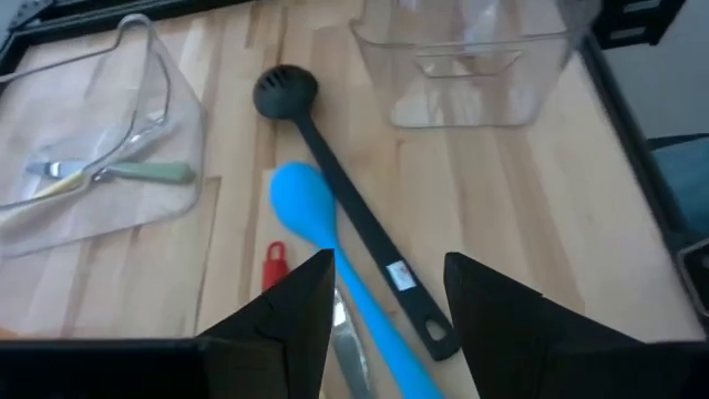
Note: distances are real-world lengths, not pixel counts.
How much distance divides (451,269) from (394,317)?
18.2 cm

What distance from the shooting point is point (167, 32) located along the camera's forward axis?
0.493 meters

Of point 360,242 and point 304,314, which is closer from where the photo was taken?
point 304,314

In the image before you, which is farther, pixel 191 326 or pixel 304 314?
pixel 191 326

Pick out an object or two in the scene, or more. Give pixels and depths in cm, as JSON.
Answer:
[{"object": "blue spoon", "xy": [316, 222], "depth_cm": 31.1}, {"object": "ladle", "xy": [355, 222], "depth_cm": 30.4}]

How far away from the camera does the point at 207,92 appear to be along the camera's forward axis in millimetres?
423

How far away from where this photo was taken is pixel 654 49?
2.142 feet

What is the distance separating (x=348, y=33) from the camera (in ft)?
1.388

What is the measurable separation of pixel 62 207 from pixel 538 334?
47.2 cm

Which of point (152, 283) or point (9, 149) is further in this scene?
point (9, 149)

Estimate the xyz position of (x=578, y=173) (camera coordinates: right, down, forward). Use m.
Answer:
(0.182, -0.024, 0.293)

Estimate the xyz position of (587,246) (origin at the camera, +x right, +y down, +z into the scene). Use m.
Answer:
(0.172, 0.033, 0.267)

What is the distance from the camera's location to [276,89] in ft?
1.194

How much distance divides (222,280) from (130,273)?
9.5 centimetres

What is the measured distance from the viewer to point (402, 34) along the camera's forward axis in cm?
40.5

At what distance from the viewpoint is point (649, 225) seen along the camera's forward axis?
265mm

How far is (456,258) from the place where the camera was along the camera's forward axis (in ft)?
0.330

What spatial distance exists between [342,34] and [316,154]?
0.581ft
